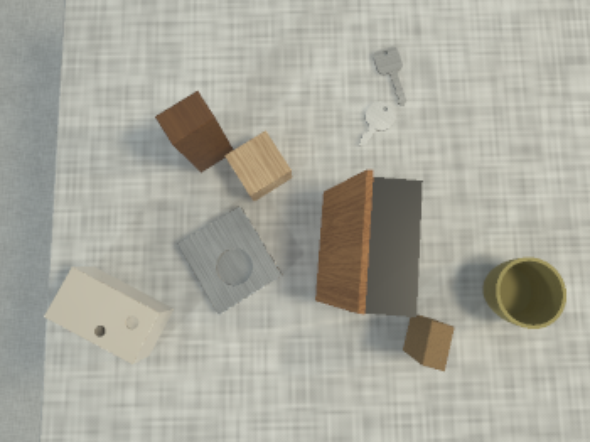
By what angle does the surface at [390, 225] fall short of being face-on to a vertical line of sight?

0°

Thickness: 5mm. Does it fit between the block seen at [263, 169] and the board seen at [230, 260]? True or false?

true

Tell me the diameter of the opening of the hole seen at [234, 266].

29mm

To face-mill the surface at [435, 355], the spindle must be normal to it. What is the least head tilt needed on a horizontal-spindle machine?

89°

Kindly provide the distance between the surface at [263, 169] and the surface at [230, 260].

81mm

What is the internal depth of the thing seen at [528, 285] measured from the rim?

45mm

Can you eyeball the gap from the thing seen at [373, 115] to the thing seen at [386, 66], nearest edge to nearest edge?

7mm

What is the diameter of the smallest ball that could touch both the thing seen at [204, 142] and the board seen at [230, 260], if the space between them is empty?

42mm

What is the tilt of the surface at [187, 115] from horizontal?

0°

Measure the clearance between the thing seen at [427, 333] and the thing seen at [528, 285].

41mm

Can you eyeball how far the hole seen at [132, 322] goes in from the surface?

3mm

